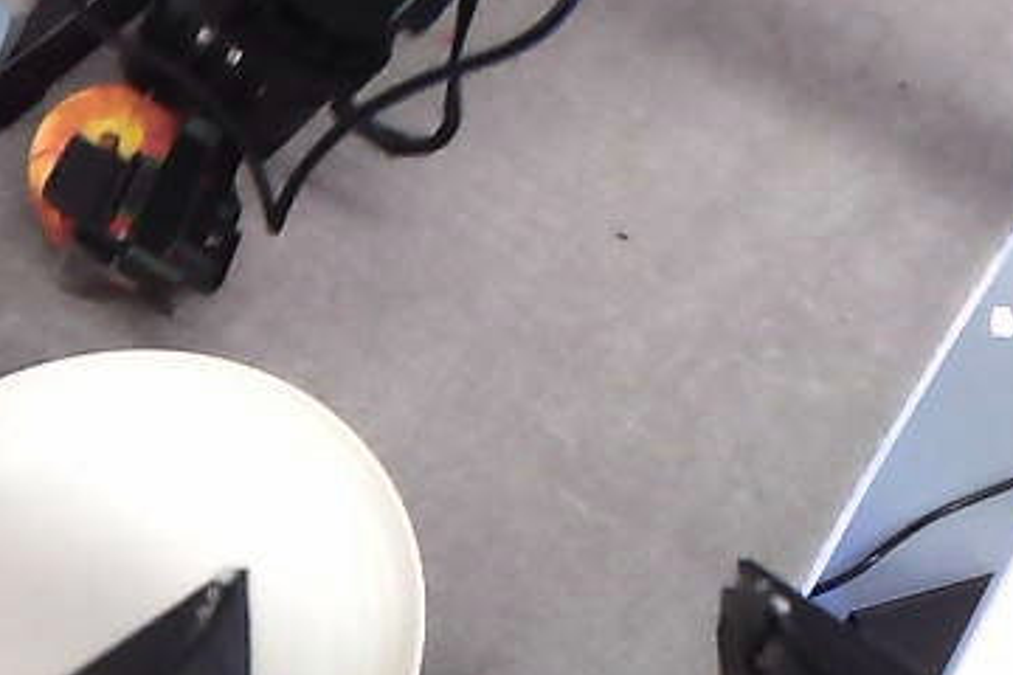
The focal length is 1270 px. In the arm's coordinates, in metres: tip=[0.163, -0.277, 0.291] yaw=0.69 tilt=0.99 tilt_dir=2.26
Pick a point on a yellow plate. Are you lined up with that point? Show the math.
Yellow plate: pixel (91, 617)
Spot straight below the gripper: below the image
Error right in the image: about -0.130 m
Error up in the image: about 0.123 m
Image right, in the arm's axes = (cos(yaw), sin(yaw)) = (cos(0.69), sin(0.69)) = (0.771, 0.637)
Image up, in the arm's axes = (-sin(yaw), cos(yaw)) = (-0.637, 0.771)
Move = error right * image right + error up * image up = -0.130 * (0.771, 0.637) + 0.123 * (-0.637, 0.771) = (-0.179, 0.012) m
New position = tip + move = (0.163, -0.277) + (-0.179, 0.012) = (-0.016, -0.265) m
Distance to move = sqrt((-0.179)^2 + 0.012^2) = 0.179 m
Lined up (within 0.02 m)? 0.179 >= 0.02, so no
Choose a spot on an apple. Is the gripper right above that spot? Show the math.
Apple: pixel (97, 133)
Spot straight below the gripper: below the image
Error right in the image: about -0.138 m
Error up in the image: about 0.275 m
Image right, in the arm's axes = (cos(yaw), sin(yaw)) = (cos(0.69), sin(0.69)) = (0.771, 0.637)
Image up, in the arm's axes = (-sin(yaw), cos(yaw)) = (-0.637, 0.771)
Move = error right * image right + error up * image up = -0.138 * (0.771, 0.637) + 0.275 * (-0.637, 0.771) = (-0.282, 0.124) m
New position = tip + move = (0.163, -0.277) + (-0.282, 0.124) = (-0.119, -0.153) m
Distance to move = sqrt((-0.282)^2 + 0.124^2) = 0.308 m
Lined up (within 0.02 m)? 0.308 >= 0.02, so no
